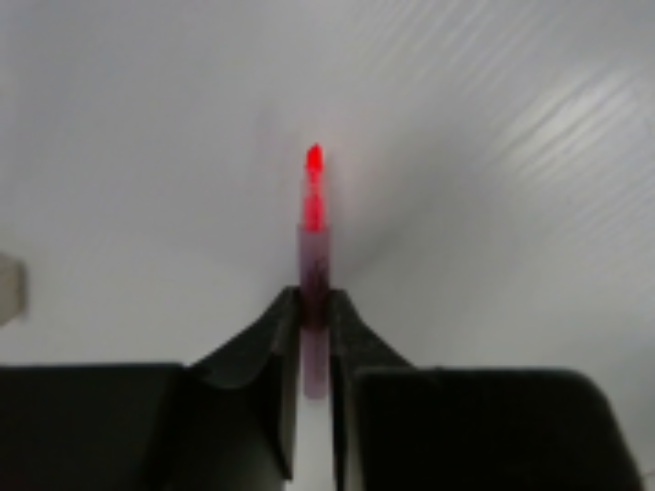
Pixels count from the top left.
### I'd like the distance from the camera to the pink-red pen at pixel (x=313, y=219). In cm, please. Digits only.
12.6

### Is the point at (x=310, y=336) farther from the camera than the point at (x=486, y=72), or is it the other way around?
point at (x=310, y=336)

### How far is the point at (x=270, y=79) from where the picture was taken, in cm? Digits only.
12.9

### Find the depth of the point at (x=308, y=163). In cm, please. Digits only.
12.8

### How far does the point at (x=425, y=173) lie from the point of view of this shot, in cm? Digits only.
13.7

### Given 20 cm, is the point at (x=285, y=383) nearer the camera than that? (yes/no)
Yes.

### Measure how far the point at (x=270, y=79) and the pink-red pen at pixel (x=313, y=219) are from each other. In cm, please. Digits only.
4.8

